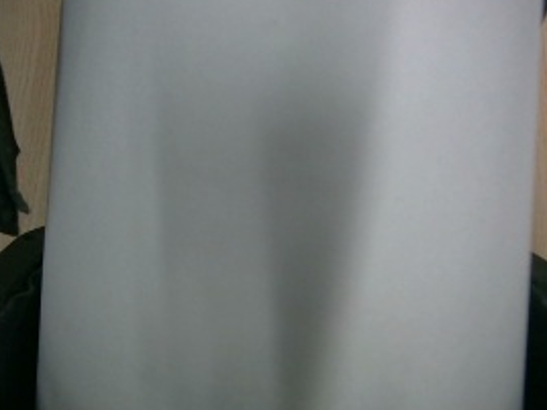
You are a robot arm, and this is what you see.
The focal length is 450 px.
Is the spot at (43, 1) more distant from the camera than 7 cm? yes
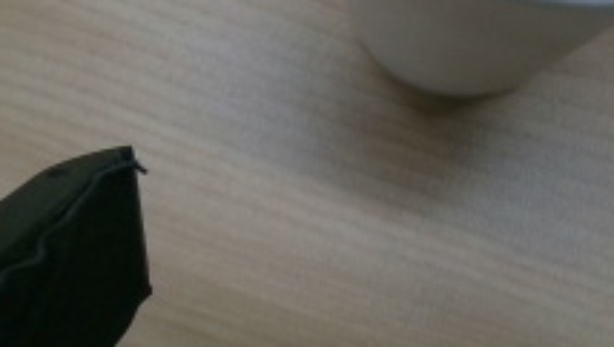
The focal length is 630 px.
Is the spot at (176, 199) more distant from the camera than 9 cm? yes
